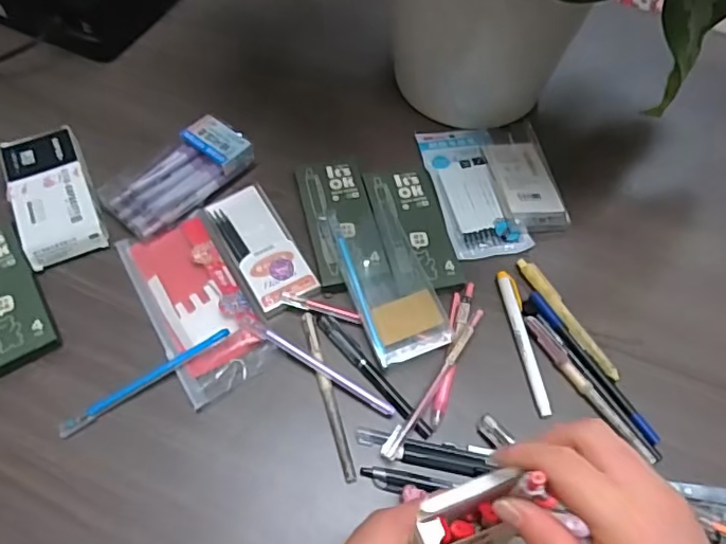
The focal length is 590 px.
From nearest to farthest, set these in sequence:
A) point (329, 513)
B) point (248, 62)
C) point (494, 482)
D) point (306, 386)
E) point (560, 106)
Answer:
point (494, 482) < point (329, 513) < point (306, 386) < point (248, 62) < point (560, 106)

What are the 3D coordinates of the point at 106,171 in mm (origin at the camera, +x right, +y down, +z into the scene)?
(-262, -102, 600)

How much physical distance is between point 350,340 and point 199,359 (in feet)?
0.436

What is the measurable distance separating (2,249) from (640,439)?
597mm

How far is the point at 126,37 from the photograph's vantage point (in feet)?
2.338

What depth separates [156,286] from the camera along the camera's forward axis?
548 mm

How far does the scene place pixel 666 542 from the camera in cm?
24.4

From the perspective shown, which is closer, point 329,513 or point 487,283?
point 329,513

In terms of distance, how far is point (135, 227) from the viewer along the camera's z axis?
1.862ft

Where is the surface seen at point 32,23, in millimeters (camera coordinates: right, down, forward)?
(-393, -295, 698)

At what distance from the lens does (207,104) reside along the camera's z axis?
0.667 metres

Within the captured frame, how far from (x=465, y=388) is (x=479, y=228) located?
0.167 metres

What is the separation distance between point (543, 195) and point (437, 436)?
275 mm

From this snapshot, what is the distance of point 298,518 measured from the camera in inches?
17.84

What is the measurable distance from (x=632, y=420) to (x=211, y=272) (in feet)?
1.284

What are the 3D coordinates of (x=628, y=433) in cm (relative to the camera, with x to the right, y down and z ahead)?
(21.7, 13.2, 48.2)

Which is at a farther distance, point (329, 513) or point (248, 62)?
point (248, 62)

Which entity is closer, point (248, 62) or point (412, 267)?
point (412, 267)

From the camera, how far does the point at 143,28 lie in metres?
0.734

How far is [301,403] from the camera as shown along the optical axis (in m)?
0.497

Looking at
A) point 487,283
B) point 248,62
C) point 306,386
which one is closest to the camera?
point 306,386

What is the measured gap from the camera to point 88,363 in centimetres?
51.1

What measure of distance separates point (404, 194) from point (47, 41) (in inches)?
18.30
